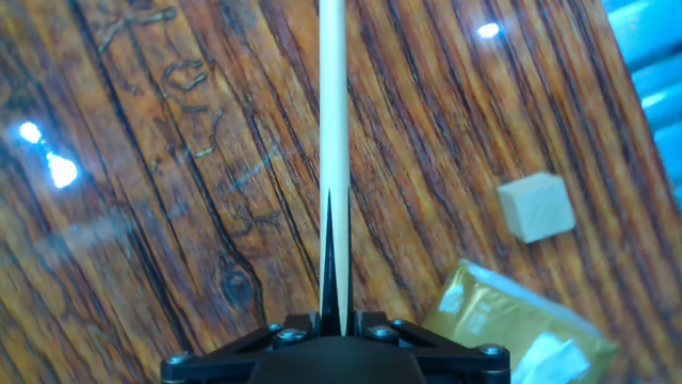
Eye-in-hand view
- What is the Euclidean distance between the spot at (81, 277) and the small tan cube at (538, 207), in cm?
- About 29.0 cm
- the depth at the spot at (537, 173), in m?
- About 0.308 m
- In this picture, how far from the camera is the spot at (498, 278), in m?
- About 0.287 m
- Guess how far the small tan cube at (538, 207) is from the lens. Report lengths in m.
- About 0.281 m
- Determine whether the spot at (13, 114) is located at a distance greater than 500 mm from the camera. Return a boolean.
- False
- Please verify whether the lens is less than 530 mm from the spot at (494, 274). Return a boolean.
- True
